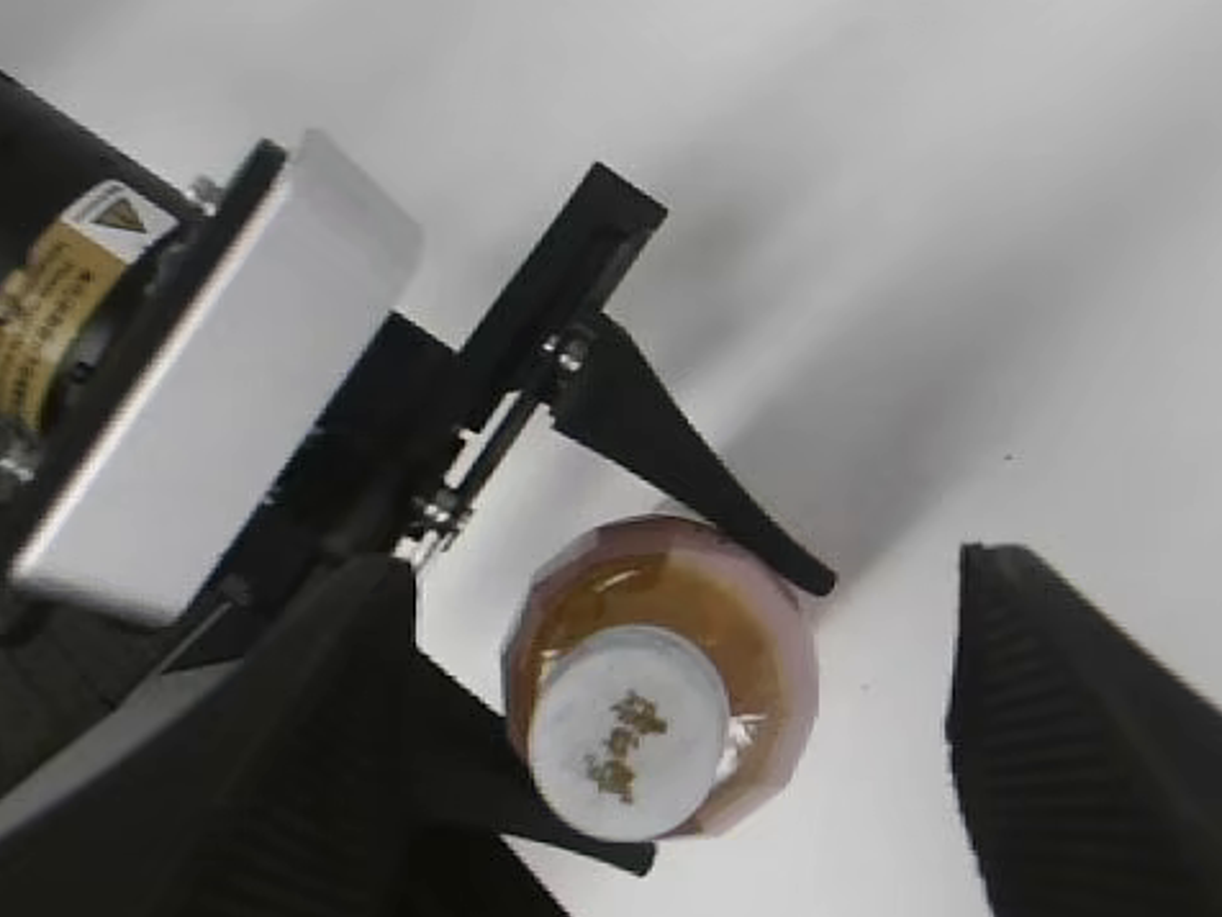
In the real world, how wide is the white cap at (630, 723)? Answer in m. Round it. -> 0.03 meters
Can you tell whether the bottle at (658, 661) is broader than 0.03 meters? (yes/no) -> Yes
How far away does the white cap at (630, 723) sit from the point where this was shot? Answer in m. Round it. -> 0.19 meters
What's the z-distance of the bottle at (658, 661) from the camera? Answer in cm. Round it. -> 19 centimeters
